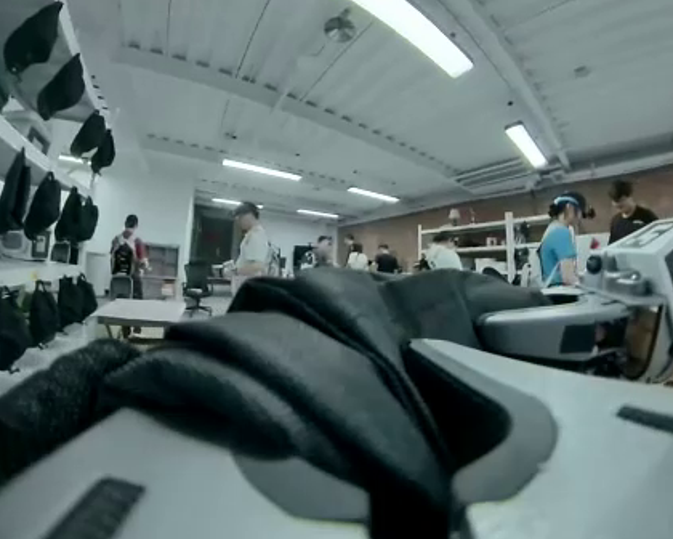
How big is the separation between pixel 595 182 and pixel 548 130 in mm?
1808

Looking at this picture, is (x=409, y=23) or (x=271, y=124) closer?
(x=409, y=23)

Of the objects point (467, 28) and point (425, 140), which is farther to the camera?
point (425, 140)

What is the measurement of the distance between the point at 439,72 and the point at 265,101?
5.855 ft

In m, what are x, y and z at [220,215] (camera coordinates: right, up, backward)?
(-2.359, 1.001, -4.754)

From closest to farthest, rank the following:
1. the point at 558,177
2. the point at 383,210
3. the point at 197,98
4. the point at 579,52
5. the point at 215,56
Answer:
the point at 579,52 < the point at 215,56 < the point at 197,98 < the point at 558,177 < the point at 383,210

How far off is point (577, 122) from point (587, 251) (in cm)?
177.7

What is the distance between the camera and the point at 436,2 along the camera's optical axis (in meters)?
0.92

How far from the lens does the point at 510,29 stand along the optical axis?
0.94m

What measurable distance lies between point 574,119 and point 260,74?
145.84 inches

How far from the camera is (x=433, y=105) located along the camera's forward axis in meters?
2.13

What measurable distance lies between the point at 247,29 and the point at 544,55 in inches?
99.85

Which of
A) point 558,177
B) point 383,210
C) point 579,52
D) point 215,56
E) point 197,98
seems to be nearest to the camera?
point 579,52

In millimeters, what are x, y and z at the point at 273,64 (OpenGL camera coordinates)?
(-697, 1841, -1801)

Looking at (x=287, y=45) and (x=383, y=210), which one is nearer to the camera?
(x=287, y=45)

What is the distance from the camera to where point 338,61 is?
1703 mm

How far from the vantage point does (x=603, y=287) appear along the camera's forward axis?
0.13 metres

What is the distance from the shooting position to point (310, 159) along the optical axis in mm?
3888

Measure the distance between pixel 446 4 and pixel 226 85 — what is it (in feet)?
6.82

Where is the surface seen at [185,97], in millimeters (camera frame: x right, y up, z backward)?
(-1892, 1874, -2284)

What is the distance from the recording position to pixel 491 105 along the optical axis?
190.3 cm

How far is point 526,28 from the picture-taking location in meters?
0.86

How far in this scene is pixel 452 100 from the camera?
6.519ft
